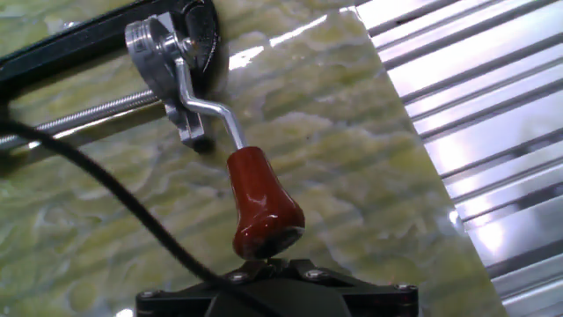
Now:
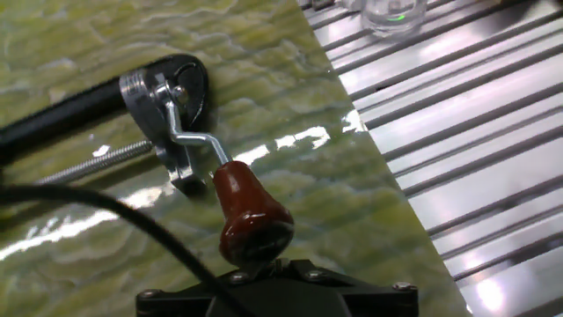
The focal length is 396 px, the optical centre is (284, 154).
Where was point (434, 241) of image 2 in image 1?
[447, 185]
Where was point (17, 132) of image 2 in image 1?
[19, 66]
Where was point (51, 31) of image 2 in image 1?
out of view
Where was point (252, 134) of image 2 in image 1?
[266, 73]
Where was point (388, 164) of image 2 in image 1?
[406, 107]
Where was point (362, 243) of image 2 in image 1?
[377, 186]
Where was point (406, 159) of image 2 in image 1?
[425, 102]
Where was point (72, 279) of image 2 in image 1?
[98, 216]
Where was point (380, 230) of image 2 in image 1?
[395, 174]
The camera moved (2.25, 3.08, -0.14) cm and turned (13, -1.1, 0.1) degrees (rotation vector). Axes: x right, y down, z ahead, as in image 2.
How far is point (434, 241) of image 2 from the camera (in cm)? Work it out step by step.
In image 1: (447, 185)
Lens distortion: small
With the camera's turn undone = (447, 185) rotated by (-13, 1.1, -0.1) degrees = (464, 279)
Parallax in y = 279 - 241 = 38 px
Pixels from centre = 279 - 154 = 125 px
Depth = (focal length × move down - pixels from centre × move ahead) / parallax = (396 × 3.08 - 125 × (-0.14)) / 38 = (1219.68 - (-17.5)) / 38 = 1237.18 / 38 = 32.6 cm
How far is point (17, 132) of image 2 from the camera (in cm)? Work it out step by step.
In image 1: (19, 66)
Lens distortion: small
With the camera's turn undone = (19, 66) rotated by (-13, 1.1, -0.1) degrees = (36, 158)
Parallax in y = 158 - 132 = 26 px
Pixels from centre = 158 - 154 = 4 px
Depth = (focal length × move down - pixels from centre × move ahead) / parallax = (396 × 3.08 - 4 × (-0.14)) / 26 = (1219.68 - (-0.56)) / 26 = 1220.24 / 26 = 46.9 cm
